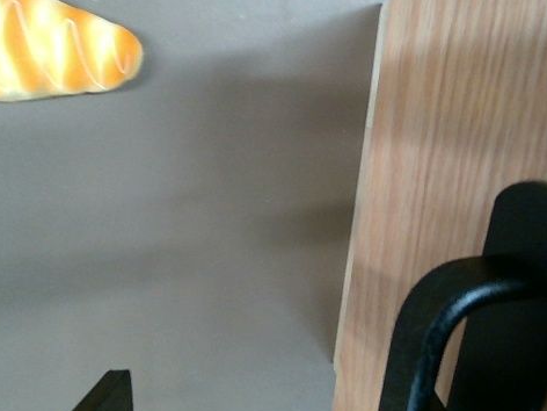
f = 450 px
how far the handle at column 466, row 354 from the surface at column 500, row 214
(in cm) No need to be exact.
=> About 5 cm.
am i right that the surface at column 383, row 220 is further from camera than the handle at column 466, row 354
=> yep
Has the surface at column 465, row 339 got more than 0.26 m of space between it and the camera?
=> nope
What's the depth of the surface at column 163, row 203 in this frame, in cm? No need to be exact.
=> About 35 cm from the camera.
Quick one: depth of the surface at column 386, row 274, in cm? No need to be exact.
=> 20 cm.
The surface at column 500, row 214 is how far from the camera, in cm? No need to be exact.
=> Maybe 13 cm.
